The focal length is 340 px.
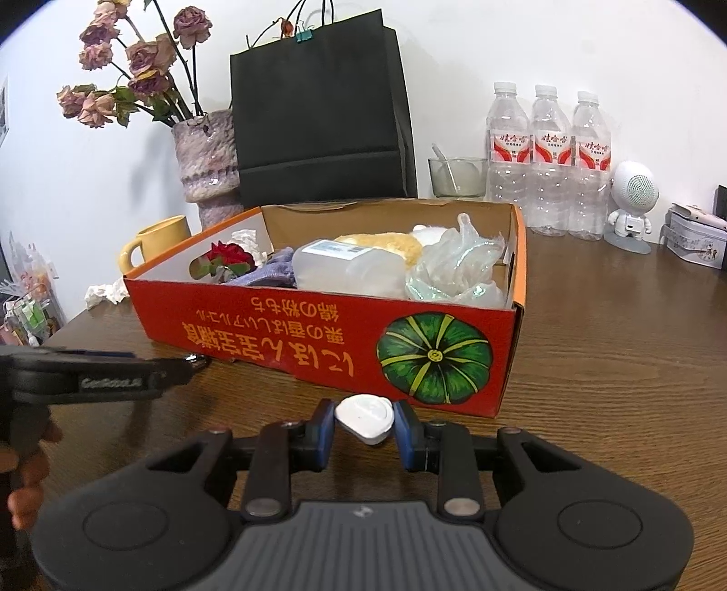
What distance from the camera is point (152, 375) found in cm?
16.3

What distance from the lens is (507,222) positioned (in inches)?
12.56

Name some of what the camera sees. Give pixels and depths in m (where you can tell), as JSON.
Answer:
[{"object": "tin", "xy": [695, 241]}, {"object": "glass", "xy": [457, 177]}, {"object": "black paper bag", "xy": [318, 109], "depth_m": 0.383}]

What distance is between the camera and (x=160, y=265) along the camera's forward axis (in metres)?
0.30

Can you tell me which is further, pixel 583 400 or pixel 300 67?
pixel 300 67

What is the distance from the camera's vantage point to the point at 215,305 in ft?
0.70

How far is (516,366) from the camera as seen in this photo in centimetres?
21.1

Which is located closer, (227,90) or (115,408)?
(115,408)

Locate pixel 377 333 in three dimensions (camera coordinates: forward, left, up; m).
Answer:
(0.171, -0.006, -0.003)

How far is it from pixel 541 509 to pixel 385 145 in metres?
0.42

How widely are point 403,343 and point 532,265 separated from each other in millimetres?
262

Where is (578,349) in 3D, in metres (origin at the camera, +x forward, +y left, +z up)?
(0.215, -0.159, -0.016)

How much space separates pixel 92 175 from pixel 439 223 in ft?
3.37

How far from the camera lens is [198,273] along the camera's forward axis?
0.35 metres

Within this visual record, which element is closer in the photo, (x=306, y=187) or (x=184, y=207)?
(x=306, y=187)

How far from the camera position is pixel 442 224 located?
346mm

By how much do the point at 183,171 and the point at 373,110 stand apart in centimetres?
33.7

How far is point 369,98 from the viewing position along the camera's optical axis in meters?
0.35
